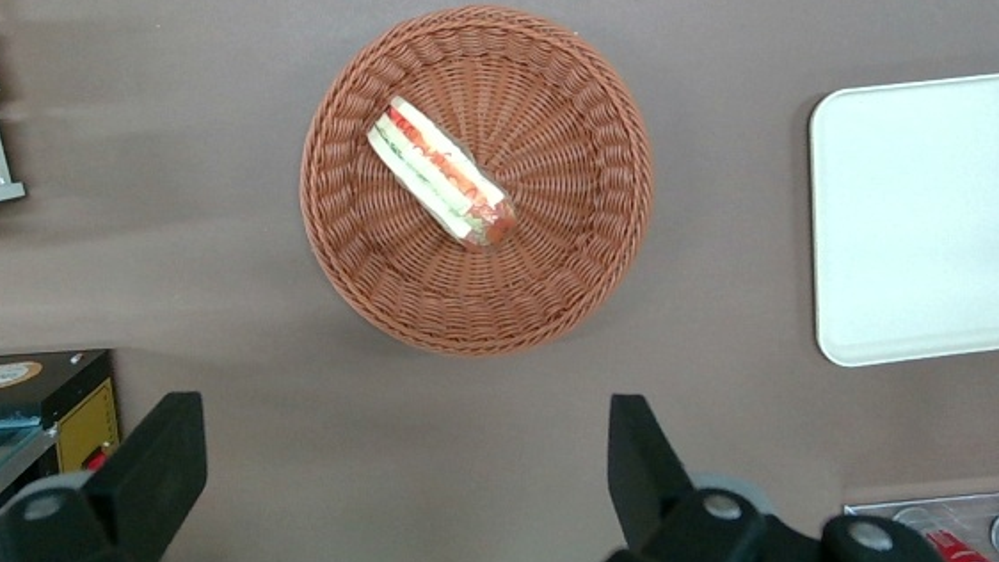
1. Does the basket measure less than 30 inches from side to side?
Yep
2. Does the sandwich measure less than 1 inch from side to side?
Nope
3. The sandwich or the tray, farther from camera?
tray
4. Estimate the distance from the camera to the basket. Measure in inches.
24.0
